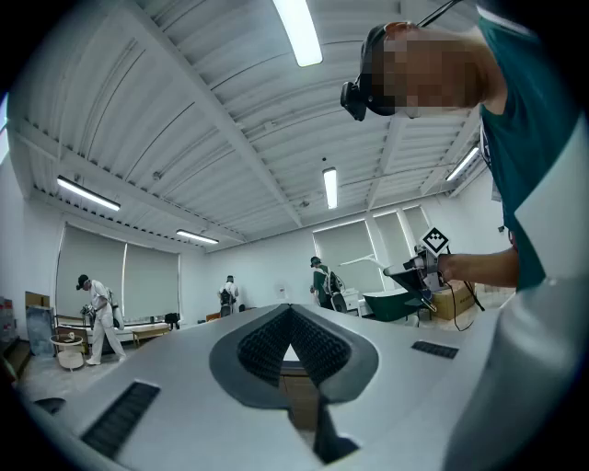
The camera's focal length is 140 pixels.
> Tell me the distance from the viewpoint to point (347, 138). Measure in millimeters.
1654 mm
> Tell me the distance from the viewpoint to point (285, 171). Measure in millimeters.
2151 mm
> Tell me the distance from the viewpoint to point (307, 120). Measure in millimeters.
1362 mm
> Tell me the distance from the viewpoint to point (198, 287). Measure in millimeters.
4441 mm
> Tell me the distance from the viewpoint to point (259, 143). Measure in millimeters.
1558 mm
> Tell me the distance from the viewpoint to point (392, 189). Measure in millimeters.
3153 mm
